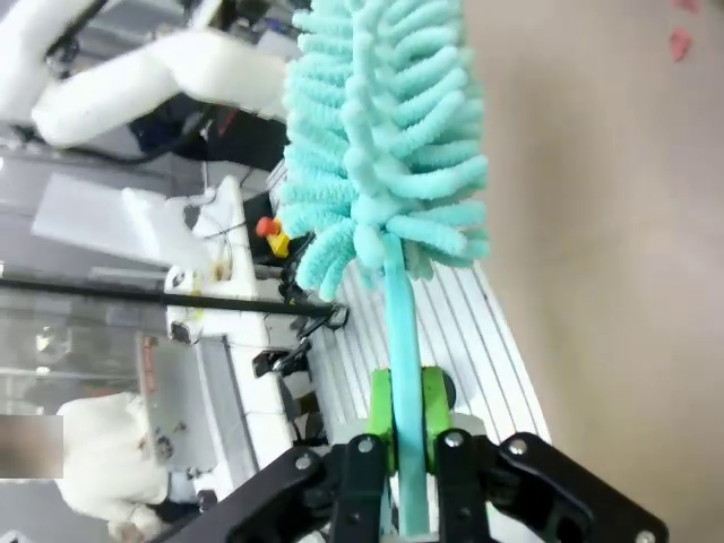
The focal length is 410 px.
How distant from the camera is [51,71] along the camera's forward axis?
466mm

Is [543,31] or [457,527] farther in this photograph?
[543,31]

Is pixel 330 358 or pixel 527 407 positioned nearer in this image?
pixel 527 407

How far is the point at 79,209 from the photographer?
0.670 m

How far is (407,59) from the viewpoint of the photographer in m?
0.144

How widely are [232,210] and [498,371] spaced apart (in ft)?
2.298

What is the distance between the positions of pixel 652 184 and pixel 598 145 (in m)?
0.065

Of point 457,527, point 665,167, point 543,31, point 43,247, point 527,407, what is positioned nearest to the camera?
point 457,527

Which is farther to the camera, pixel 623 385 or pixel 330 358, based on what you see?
pixel 330 358

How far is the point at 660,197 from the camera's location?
276 mm

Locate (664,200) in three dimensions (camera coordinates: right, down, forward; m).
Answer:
(0.262, -0.069, 0.272)

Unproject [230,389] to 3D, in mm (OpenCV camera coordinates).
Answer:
(-275, 238, 871)

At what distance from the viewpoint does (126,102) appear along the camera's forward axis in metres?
0.533

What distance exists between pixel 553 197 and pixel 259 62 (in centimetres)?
48.1

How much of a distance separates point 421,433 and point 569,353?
278mm

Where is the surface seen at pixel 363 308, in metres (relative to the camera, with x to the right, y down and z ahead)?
(0.018, 0.044, 0.717)

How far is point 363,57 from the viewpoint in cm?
13.6

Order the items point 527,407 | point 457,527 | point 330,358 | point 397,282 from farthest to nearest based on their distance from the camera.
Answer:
point 330,358, point 527,407, point 397,282, point 457,527

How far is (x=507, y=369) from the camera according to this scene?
51.2 cm

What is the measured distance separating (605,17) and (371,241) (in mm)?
391

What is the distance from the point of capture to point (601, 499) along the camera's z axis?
0.075m

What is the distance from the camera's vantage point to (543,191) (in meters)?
0.366

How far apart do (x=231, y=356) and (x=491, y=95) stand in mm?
751
